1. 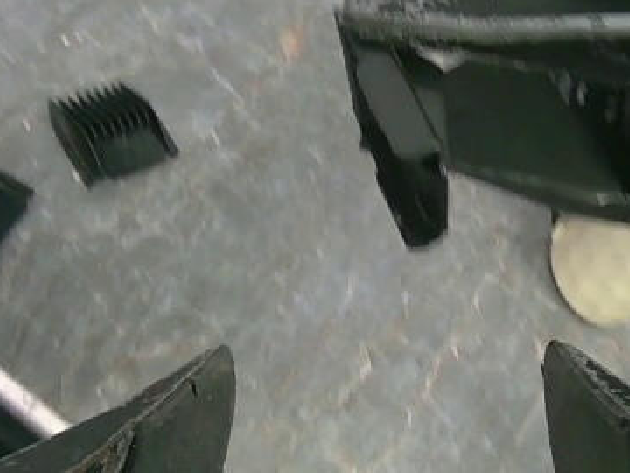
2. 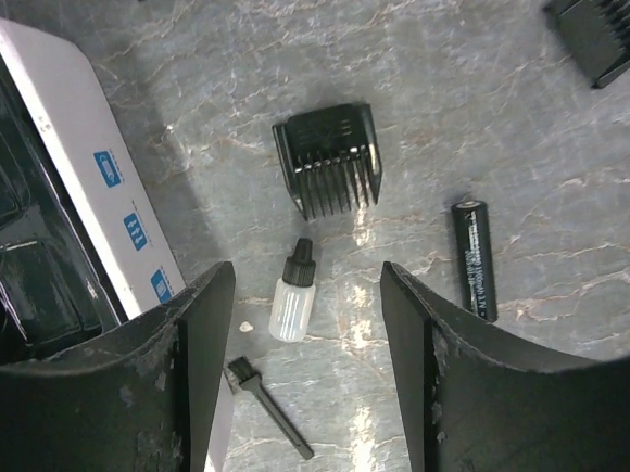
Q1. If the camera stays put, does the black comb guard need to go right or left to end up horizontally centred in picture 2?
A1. Left.

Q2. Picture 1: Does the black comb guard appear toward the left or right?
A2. Left.

